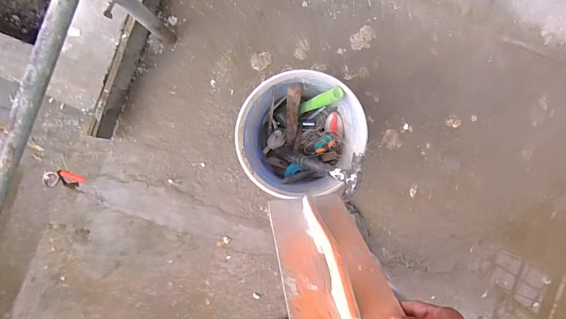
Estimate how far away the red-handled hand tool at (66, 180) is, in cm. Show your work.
Opposite edges: (41, 177), (85, 179)
Real size across the line of sight ≈ 14.9 cm
Apparent size = √((85 - 41)² + (179 - 177)²) = 44 px
Focal length ≈ 350 px
Depth = focal length · real size / apparent size = 350 · 14.9 / 44 = 118.5 cm
